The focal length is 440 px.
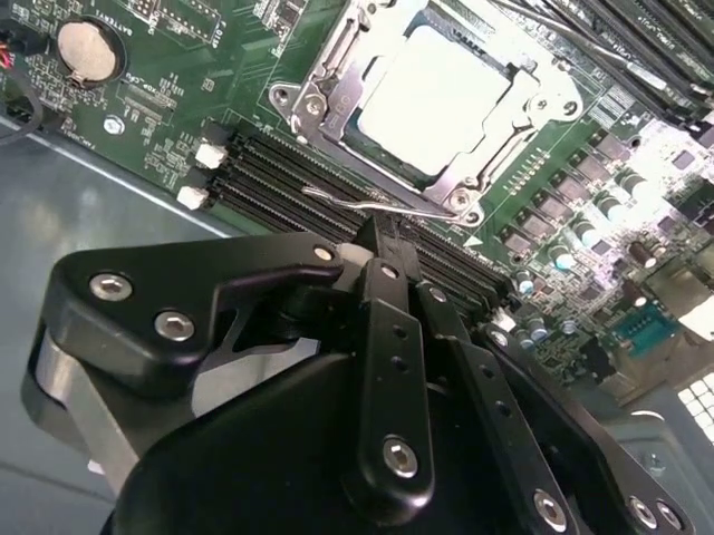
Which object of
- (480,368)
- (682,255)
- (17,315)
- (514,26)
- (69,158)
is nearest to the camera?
(480,368)

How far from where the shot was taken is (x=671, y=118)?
0.161 meters

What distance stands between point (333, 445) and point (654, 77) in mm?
170

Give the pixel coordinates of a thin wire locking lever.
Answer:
[355,205]

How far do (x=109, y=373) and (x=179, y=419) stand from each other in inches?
0.50

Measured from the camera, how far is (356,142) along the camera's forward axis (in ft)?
0.574

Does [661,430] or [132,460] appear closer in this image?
[132,460]

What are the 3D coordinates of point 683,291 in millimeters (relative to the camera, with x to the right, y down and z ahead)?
(142, 11, 189)

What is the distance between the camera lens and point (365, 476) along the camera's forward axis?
0.191 ft

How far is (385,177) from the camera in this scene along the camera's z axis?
0.184 meters

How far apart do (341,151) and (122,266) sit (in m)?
0.117

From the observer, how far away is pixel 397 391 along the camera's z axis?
75 mm

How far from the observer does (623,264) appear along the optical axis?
202 mm

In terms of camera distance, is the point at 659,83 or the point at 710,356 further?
the point at 710,356

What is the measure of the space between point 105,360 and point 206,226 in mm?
133

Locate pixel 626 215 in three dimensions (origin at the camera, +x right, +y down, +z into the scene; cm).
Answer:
(11.7, -2.2, 18.9)

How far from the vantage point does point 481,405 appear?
82 mm

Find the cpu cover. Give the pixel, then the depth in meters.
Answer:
[326,94], 0.162 meters

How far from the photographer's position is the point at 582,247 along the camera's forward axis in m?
0.200
